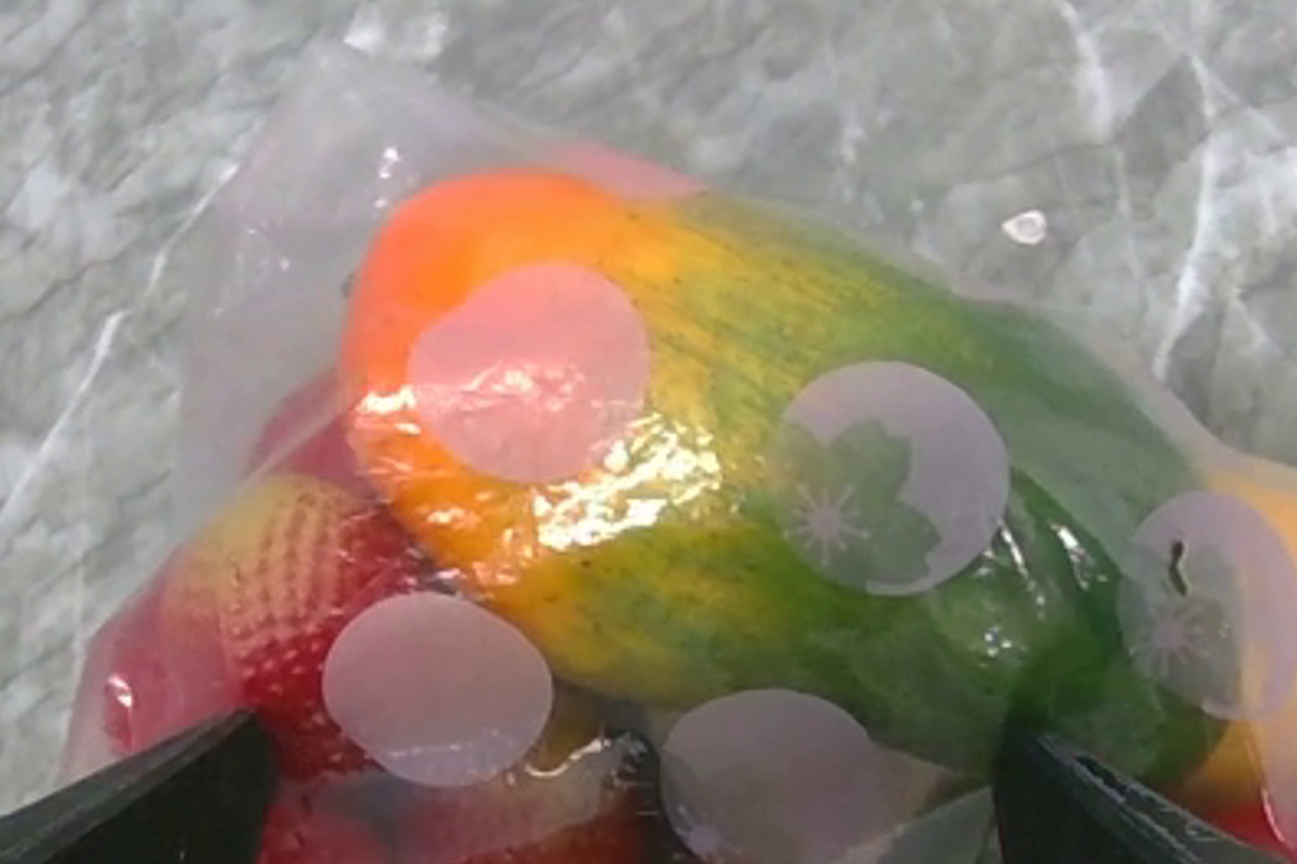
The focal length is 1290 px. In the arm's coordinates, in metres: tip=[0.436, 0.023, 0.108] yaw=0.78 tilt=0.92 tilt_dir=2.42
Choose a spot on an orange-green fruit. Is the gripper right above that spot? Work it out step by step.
Orange-green fruit: at (717, 481)
Going straight down, the gripper lands at: (629, 754)
Gap right in the image ≈ 0.010 m
Gap up in the image ≈ 0.032 m
Image right, in the arm's axes = (cos(yaw), sin(yaw)) = (cos(0.78), sin(0.78)) = (0.711, 0.703)
Image up, in the arm's axes = (-sin(yaw), cos(yaw)) = (-0.703, 0.711)
Move = gap right × image right + gap up × image up = 0.010 × (0.711, 0.703) + 0.032 × (-0.703, 0.711) = (-0.015, 0.030) m
Target = tip + move = (0.436, 0.023) + (-0.015, 0.030) = (0.421, 0.053) m
Distance to move = √((-0.015)² + 0.030²) = 0.034 m
Lined up (within 0.02 m)? 0.034 ≥ 0.02, so no
